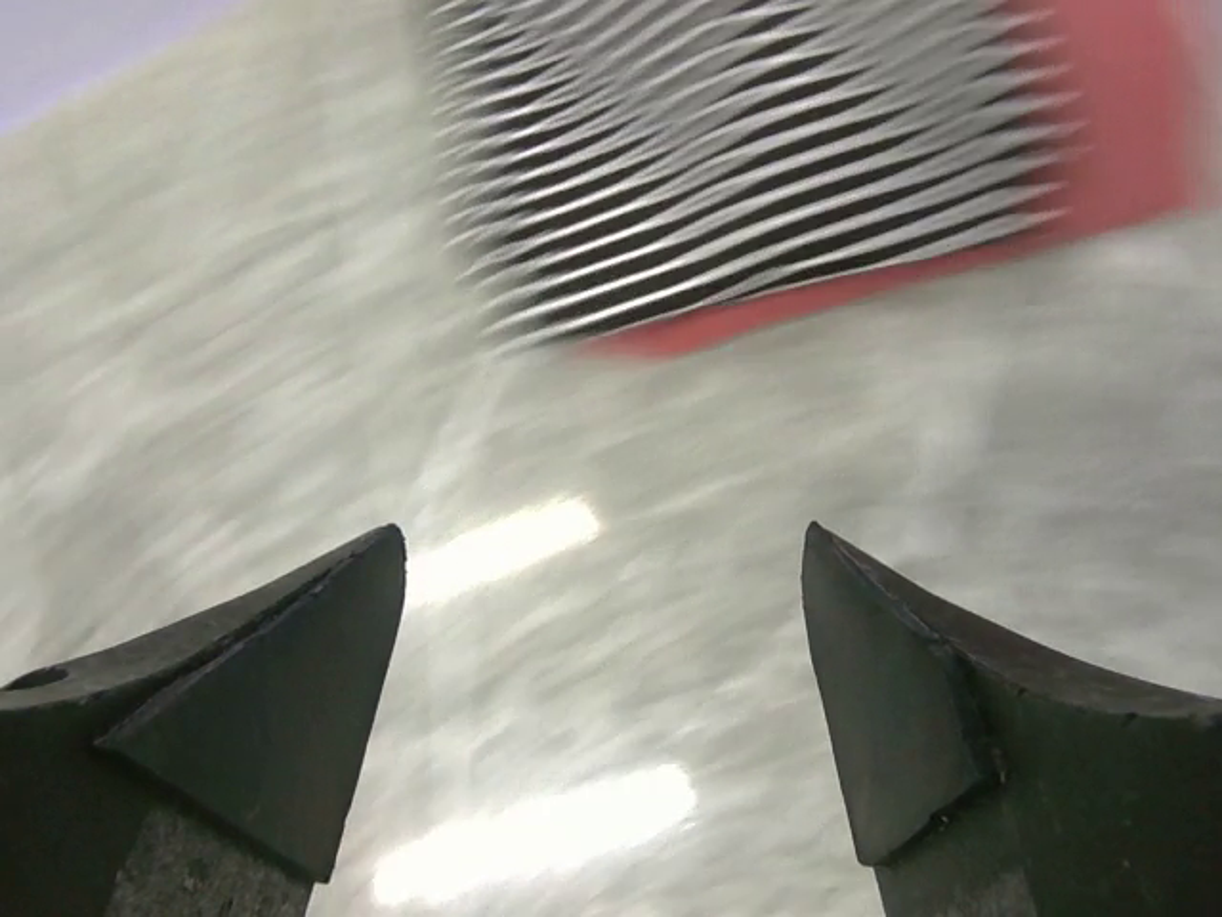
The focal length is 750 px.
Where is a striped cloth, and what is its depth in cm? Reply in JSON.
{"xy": [659, 157], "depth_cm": 34.4}
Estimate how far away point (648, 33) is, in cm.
34.8
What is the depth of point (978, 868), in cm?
7.5
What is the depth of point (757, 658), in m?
0.325
